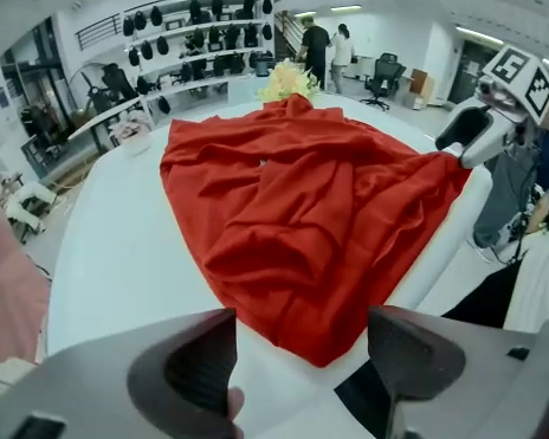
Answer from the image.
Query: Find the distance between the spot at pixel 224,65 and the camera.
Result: 224.0 cm
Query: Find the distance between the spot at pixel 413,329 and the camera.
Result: 5.2 cm
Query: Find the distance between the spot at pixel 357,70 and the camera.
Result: 400.0 cm
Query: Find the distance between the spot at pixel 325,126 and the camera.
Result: 27.4 cm
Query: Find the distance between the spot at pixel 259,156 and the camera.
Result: 22.0 cm
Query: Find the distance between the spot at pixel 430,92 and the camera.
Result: 298.1 cm
